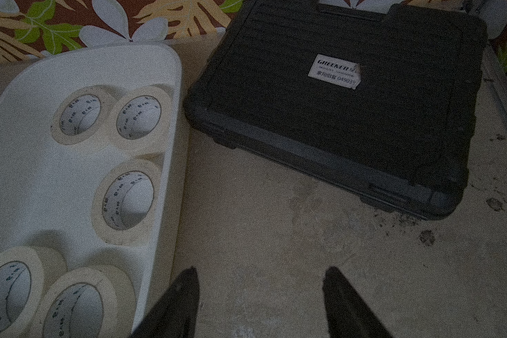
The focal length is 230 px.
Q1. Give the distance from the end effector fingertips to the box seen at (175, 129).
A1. 248 millimetres.

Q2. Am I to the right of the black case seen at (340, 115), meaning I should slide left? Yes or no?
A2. No.

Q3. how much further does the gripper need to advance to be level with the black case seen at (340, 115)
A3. 218 millimetres.

